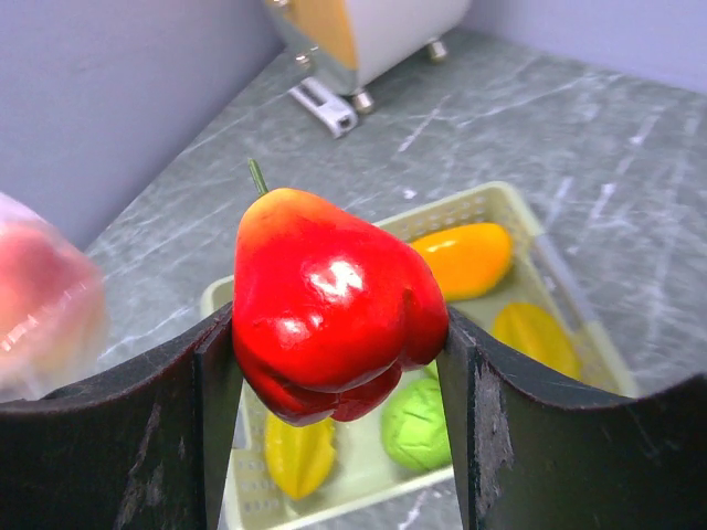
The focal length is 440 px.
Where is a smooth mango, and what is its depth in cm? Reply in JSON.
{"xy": [301, 453], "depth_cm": 34.3}
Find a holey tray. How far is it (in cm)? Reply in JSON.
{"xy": [365, 479], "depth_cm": 36.4}
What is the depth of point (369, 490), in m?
0.357
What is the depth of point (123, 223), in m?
0.566
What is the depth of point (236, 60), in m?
0.644
